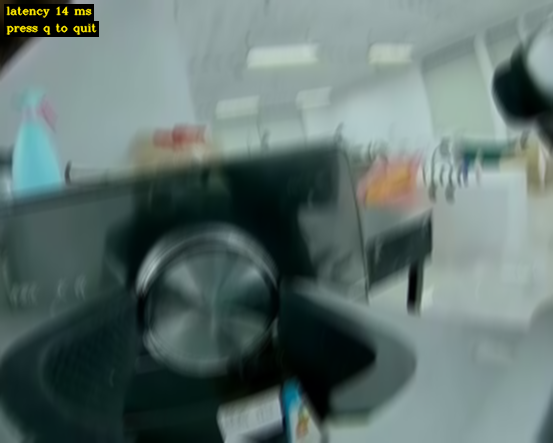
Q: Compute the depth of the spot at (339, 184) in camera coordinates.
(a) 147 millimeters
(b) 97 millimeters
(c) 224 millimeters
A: a
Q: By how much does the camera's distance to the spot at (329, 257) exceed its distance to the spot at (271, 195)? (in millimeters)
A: 22 millimeters
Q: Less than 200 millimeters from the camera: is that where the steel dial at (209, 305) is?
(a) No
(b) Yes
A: b
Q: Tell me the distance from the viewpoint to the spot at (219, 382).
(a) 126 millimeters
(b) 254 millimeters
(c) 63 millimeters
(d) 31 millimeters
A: a
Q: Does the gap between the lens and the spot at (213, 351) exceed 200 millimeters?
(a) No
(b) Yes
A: a
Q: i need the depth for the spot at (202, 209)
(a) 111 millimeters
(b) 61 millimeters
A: a
